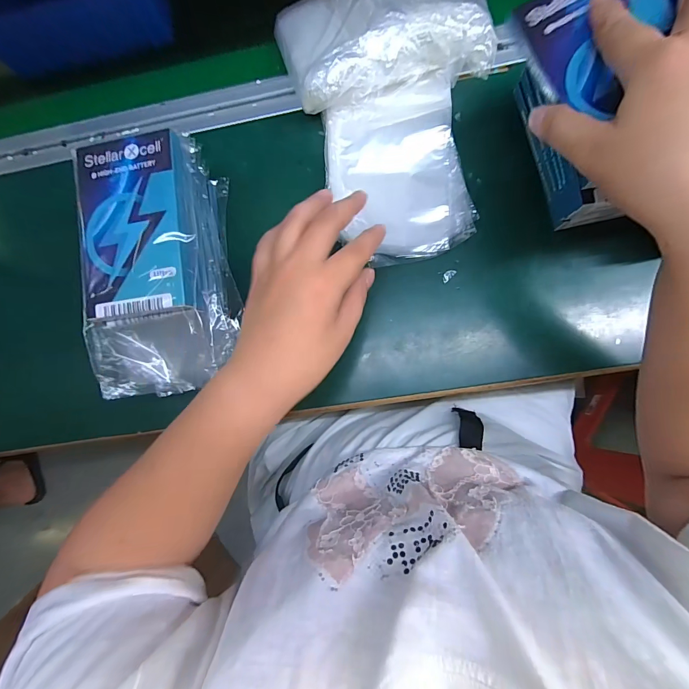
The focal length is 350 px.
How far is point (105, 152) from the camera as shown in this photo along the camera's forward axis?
0.847 ft

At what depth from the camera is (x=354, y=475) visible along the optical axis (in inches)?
12.03

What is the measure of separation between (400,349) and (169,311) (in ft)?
0.627

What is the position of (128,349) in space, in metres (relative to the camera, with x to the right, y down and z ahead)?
(-0.178, 0.004, 0.285)

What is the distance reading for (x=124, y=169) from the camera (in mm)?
258

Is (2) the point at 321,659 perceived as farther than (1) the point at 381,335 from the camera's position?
No

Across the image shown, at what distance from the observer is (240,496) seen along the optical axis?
469 mm

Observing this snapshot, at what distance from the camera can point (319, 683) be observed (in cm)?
15.8

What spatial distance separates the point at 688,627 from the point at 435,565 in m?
0.104

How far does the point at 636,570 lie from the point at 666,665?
4.7 centimetres

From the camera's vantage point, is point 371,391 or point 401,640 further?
point 371,391

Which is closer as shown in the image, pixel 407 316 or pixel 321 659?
pixel 321 659

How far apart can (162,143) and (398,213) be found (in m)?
0.196

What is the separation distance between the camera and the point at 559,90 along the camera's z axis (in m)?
0.215

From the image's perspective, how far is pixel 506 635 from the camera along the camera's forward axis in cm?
15.4

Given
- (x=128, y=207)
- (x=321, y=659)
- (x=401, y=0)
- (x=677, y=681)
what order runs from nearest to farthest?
(x=677, y=681), (x=321, y=659), (x=128, y=207), (x=401, y=0)

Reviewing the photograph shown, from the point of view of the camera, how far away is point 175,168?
256 millimetres

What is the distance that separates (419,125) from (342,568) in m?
0.357

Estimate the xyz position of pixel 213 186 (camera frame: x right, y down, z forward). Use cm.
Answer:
(-12.8, -15.4, 33.9)

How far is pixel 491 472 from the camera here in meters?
0.291

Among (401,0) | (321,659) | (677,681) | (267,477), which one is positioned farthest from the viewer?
(267,477)

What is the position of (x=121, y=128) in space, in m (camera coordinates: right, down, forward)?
(-0.240, -0.232, 0.373)

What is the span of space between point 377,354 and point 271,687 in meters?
0.223
